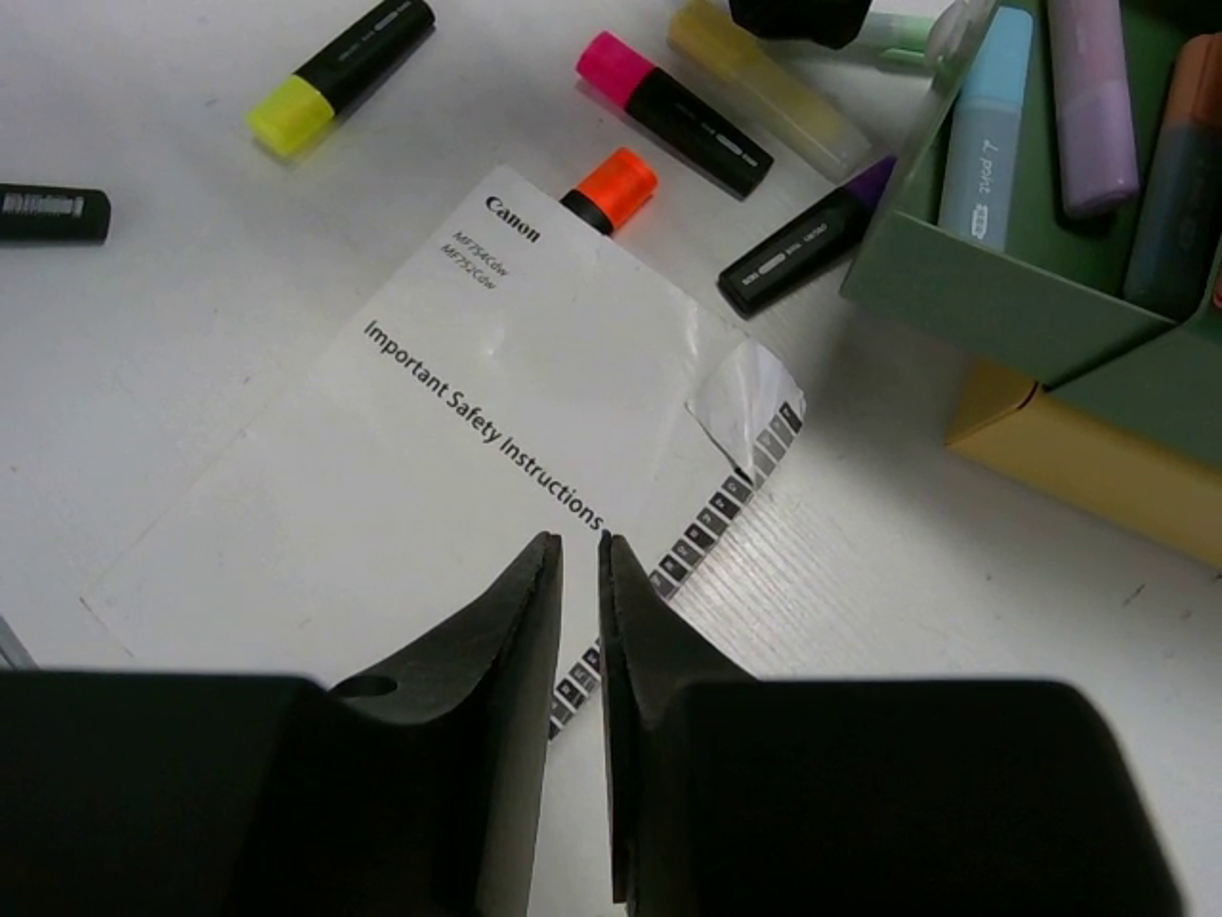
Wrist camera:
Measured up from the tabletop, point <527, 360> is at 2.0 cm.
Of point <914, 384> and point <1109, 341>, point <914, 384> is lower.
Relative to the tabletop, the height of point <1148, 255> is 9.1 cm.
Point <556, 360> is 2.2 cm above the tabletop.
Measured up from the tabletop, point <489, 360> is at 1.8 cm.
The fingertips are 17.0 cm off the tabletop.
